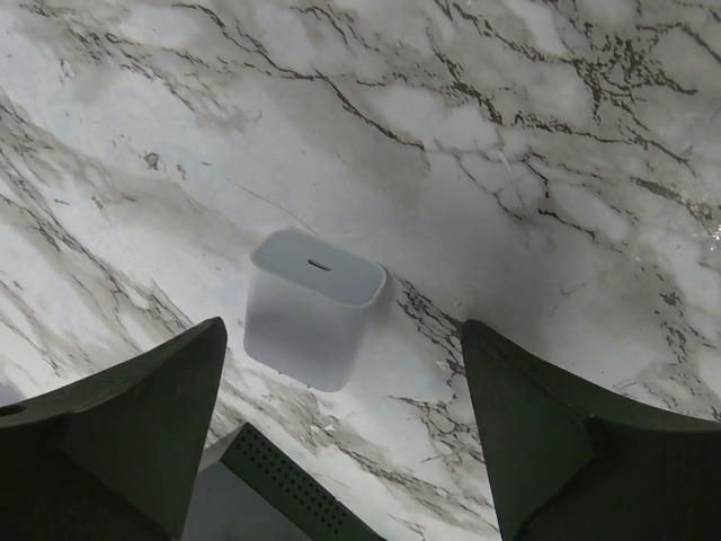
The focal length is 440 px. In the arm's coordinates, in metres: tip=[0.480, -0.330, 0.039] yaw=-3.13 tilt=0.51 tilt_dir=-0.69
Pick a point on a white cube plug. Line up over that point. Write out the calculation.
White cube plug: pixel (310, 310)
Going straight down, the gripper lands at: (344, 331)
Error right in the picture ≈ -0.008 m
Error up in the picture ≈ 0.012 m
Picture right, in the arm's axes = (cos(yaw), sin(yaw)) = (cos(-3.13), sin(-3.13)) = (-1.000, -0.012)
Picture up, in the arm's axes = (-sin(yaw), cos(yaw)) = (0.012, -1.000)
Move = error right · picture right + error up · picture up = -0.008 · (-1.000, -0.012) + 0.012 · (0.012, -1.000) = (0.008, -0.012) m
New position = tip + move = (0.480, -0.330) + (0.008, -0.012) = (0.488, -0.342) m
Distance to move = √(0.008² + (-0.012)²) = 0.014 m
Lined up to begin with (within 0.02 m)? 0.014 < 0.02, so yes
